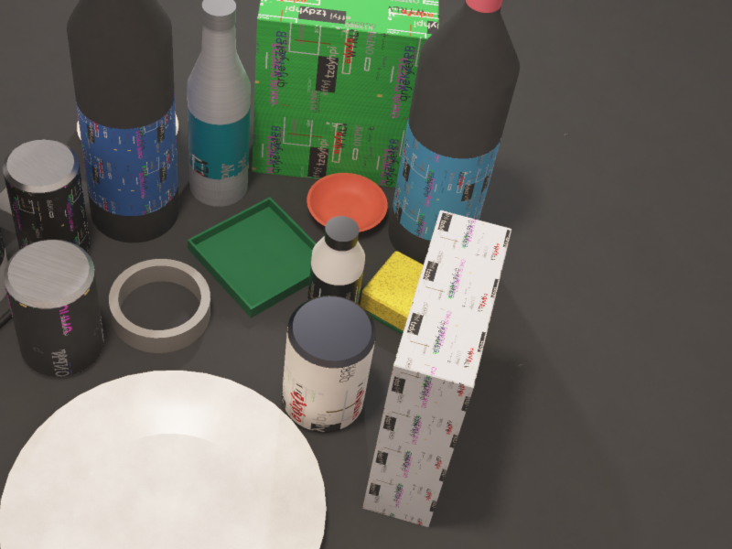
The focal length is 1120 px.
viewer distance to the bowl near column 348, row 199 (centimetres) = 116.5
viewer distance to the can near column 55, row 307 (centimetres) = 91.7
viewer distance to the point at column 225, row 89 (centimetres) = 103.2
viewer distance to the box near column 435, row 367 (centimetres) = 78.3
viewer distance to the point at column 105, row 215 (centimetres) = 108.0
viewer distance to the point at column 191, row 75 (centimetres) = 104.4
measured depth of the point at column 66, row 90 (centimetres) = 123.0
